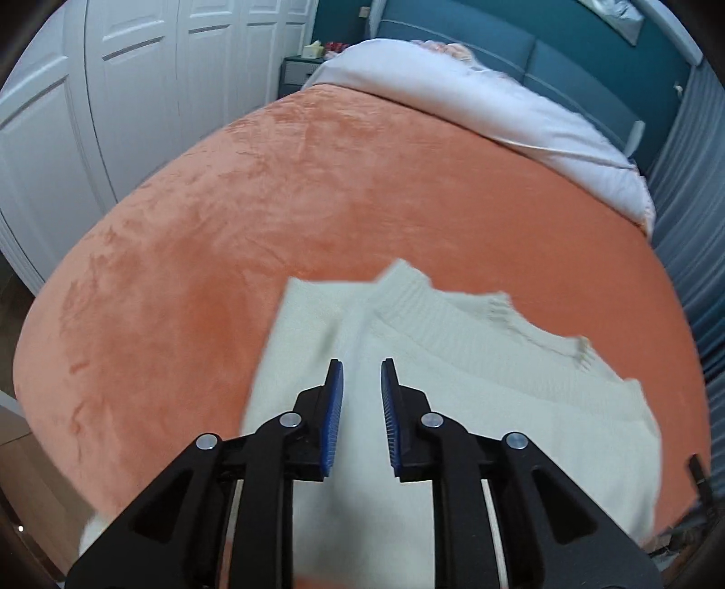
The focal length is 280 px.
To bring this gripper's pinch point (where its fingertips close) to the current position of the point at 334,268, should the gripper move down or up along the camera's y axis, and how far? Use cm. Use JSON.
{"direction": "up", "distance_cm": 6.2}

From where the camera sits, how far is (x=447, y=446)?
6.5cm

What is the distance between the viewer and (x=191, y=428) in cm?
16.1

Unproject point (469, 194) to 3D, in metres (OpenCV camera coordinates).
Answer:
(0.191, -0.179, 0.449)

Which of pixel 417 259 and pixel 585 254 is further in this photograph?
pixel 585 254

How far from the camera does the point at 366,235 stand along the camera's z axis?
0.32 m

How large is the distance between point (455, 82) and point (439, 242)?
2.405 ft

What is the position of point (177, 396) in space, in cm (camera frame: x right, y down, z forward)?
(-14.2, 7.8, 17.1)

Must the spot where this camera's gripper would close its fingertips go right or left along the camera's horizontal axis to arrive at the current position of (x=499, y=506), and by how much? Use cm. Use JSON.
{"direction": "right", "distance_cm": 3.8}

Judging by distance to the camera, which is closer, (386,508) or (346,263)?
(386,508)

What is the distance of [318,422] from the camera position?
3.15 inches

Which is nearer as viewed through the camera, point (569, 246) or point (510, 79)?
point (569, 246)

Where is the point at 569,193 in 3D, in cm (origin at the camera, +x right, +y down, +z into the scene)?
(67.0, -32.9, 67.5)

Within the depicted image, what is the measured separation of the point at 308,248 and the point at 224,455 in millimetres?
243

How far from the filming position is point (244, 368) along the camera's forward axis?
0.20m

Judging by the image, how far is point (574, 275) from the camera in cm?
39.6

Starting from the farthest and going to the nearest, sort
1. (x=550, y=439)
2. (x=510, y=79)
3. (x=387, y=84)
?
(x=510, y=79) → (x=387, y=84) → (x=550, y=439)

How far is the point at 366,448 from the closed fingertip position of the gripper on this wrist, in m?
0.08

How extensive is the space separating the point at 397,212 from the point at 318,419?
1.061 ft

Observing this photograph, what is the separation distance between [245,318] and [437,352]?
166 millimetres

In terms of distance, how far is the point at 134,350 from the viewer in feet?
0.58

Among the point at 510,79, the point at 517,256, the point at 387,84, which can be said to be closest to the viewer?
the point at 517,256

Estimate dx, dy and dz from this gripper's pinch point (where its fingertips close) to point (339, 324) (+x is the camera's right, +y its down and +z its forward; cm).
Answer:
(-1.7, -1.2, 8.3)

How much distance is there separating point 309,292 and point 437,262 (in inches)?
6.56

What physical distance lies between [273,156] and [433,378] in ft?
1.27

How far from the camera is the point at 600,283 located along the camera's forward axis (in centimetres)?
41.2

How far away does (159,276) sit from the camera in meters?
0.22
